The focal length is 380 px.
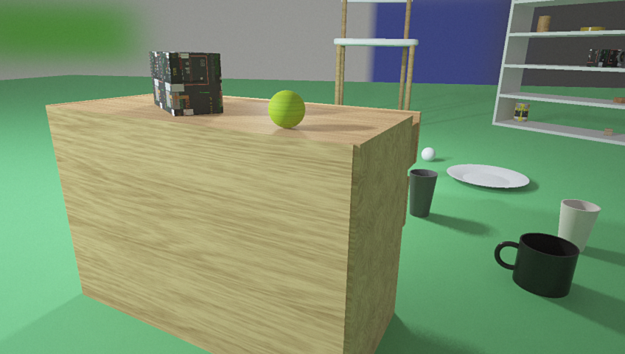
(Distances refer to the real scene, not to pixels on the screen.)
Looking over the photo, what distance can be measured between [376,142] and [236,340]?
0.311m

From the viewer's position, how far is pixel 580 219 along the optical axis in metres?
0.780

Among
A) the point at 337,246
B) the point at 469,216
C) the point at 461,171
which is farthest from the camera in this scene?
the point at 461,171

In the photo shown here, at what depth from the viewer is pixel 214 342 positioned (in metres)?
0.516

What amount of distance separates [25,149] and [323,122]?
1609 mm

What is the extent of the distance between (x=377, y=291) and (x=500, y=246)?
0.338m

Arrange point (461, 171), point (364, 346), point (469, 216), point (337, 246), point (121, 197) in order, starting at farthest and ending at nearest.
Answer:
point (461, 171) → point (469, 216) → point (121, 197) → point (364, 346) → point (337, 246)

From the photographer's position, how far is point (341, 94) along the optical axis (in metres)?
2.475

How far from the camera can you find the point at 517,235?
34.64 inches

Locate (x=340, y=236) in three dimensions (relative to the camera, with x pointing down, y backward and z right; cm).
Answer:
(5.8, -37.8, 2.8)

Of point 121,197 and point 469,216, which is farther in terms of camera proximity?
point 469,216

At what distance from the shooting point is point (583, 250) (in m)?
0.812

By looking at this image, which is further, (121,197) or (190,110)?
(121,197)

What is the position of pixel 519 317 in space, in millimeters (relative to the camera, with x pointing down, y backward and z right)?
(221, -606, 327)

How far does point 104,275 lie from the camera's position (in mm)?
599

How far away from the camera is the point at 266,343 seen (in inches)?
18.48

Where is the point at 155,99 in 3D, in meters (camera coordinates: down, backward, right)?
(-0.116, -0.572, -0.234)

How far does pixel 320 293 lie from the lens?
409 millimetres

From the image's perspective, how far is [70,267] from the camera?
0.725 metres

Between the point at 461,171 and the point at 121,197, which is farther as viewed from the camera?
the point at 461,171

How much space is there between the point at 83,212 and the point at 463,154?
4.593ft

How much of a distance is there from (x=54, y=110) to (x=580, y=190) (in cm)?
135.2

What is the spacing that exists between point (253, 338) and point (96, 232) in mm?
292
